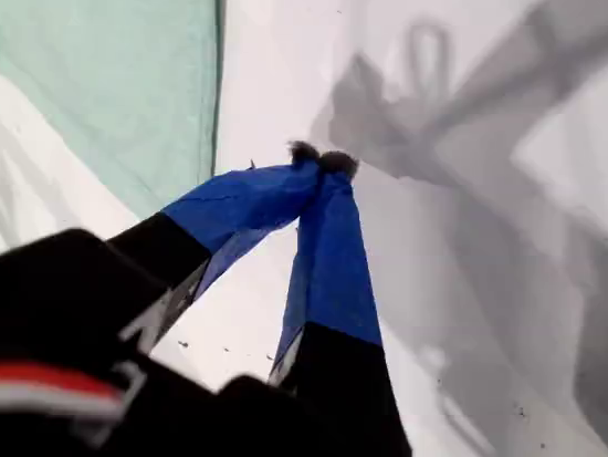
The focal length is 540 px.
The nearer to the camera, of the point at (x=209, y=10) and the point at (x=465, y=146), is the point at (x=465, y=146).
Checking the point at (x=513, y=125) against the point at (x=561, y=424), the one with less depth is the point at (x=513, y=125).
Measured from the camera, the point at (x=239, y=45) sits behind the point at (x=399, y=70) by 4.7 cm.
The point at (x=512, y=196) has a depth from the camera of 14.9 cm.
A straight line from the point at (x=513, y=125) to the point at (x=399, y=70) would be 3.8 cm long.
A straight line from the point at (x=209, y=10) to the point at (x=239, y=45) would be 1.8 cm long.
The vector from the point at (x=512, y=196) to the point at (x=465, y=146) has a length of 1.9 cm.
